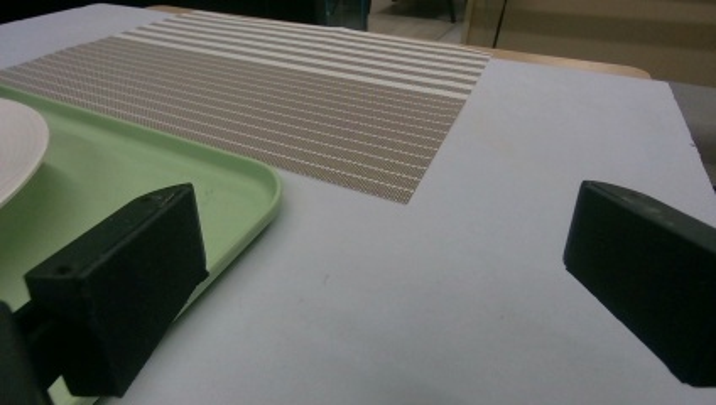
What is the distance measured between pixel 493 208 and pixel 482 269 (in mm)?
48

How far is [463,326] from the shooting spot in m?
0.150

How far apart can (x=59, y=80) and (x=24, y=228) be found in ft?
0.780

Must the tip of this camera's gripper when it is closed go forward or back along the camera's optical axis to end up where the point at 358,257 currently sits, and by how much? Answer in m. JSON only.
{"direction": "forward", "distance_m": 0.069}

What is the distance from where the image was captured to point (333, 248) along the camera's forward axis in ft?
0.609

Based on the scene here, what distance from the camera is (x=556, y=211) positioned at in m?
0.204

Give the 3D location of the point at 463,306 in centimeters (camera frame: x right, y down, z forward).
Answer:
(4.6, 4.5, 15.8)

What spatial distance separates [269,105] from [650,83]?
1.150 feet

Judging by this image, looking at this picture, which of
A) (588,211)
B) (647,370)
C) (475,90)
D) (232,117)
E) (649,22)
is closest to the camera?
(588,211)

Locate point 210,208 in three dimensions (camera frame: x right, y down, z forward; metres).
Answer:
(-0.082, 0.004, 0.204)

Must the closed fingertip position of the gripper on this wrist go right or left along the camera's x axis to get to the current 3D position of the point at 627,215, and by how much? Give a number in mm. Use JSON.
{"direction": "right", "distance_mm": 41}

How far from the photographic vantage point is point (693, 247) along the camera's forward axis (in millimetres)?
56

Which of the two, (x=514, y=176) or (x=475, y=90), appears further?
(x=475, y=90)

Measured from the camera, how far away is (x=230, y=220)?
196mm

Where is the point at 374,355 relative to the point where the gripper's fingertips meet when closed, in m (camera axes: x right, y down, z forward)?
(-0.002, 0.053, 0.030)

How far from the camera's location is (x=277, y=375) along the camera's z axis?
5.38 inches

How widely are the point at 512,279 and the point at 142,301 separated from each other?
0.152m

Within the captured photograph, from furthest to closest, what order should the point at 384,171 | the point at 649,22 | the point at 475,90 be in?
the point at 649,22 → the point at 475,90 → the point at 384,171

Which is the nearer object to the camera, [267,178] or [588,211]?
[588,211]

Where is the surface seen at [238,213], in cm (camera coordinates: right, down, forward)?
(-6.5, 0.6, 20.1)

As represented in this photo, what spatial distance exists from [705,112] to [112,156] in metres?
2.513

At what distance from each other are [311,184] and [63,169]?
16.1cm

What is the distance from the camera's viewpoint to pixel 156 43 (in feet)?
1.446

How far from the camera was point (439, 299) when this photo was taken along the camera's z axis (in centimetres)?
16.1

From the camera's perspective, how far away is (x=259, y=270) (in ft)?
0.577

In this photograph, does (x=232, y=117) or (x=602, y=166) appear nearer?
(x=602, y=166)

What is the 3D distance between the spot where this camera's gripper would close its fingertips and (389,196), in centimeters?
10.5
